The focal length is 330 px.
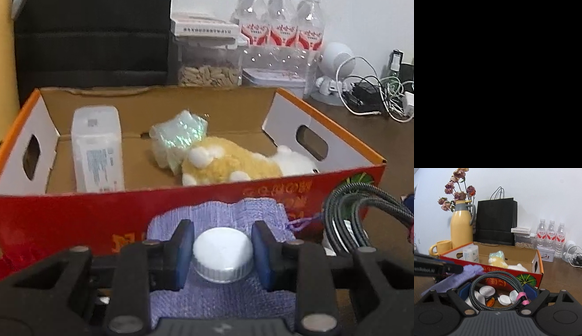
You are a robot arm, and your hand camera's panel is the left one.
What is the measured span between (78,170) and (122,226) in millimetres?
72

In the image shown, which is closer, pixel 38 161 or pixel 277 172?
pixel 277 172

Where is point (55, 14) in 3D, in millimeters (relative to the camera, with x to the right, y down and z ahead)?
(-239, -233, 436)

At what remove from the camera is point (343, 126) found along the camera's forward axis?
1.829 feet

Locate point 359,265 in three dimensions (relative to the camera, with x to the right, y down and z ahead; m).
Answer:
(0.044, 0.029, 0.087)

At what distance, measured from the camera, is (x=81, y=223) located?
0.211m

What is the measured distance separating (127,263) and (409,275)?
0.081m

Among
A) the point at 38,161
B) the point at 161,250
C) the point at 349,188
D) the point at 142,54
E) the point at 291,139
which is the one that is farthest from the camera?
the point at 142,54

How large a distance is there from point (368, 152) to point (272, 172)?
103 mm

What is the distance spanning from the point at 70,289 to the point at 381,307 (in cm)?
7.4

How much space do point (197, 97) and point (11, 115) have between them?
260 mm

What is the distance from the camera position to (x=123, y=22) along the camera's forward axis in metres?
0.463

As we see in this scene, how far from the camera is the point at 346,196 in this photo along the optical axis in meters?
0.196

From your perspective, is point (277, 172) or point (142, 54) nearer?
point (277, 172)

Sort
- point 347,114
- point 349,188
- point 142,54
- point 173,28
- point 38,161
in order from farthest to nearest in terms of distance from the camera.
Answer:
1. point 347,114
2. point 142,54
3. point 173,28
4. point 38,161
5. point 349,188

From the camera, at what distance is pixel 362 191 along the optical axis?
0.202 metres

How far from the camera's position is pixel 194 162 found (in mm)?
294

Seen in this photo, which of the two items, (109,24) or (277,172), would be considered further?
(109,24)

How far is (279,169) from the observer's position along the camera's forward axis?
281 millimetres

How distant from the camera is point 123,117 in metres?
0.416

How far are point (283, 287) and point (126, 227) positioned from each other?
144 mm

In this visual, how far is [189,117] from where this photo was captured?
0.353 meters

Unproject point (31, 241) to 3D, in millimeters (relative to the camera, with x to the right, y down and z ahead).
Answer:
(-125, 54, 209)
